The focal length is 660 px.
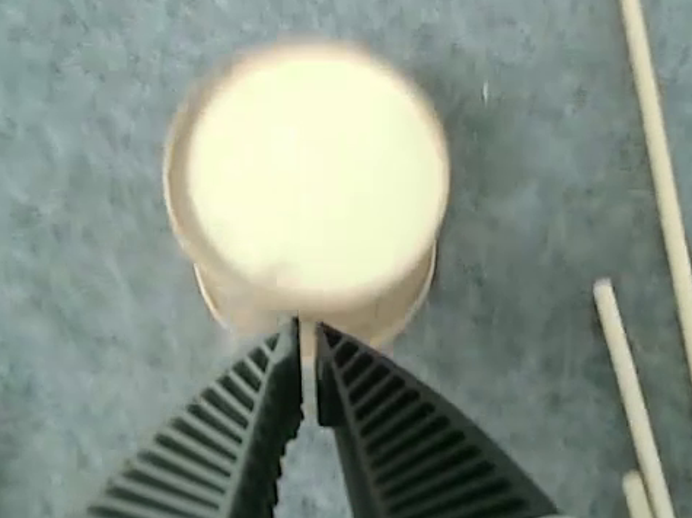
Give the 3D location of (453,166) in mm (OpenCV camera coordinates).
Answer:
(35, -30, 212)

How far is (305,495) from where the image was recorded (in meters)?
0.196

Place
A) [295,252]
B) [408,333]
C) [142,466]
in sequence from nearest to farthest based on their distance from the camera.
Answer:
[142,466]
[295,252]
[408,333]

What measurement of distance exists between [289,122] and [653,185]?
0.457ft

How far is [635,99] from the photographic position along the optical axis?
0.217 m

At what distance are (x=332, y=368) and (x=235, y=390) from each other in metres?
0.017

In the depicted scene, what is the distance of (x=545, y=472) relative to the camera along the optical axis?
7.84 inches

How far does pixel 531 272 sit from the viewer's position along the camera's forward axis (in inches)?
8.17

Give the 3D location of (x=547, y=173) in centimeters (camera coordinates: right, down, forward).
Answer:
(6.5, -2.8, 21.2)

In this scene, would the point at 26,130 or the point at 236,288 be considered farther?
the point at 26,130

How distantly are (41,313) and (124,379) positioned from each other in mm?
32

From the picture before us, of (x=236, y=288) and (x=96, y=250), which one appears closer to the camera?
(x=236, y=288)

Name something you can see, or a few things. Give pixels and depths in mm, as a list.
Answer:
- cup [308,182]: 128 mm

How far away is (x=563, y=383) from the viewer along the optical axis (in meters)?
0.203

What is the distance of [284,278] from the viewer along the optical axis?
12.6cm

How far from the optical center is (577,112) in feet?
0.707

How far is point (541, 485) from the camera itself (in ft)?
0.653

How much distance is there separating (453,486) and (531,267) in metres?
0.131
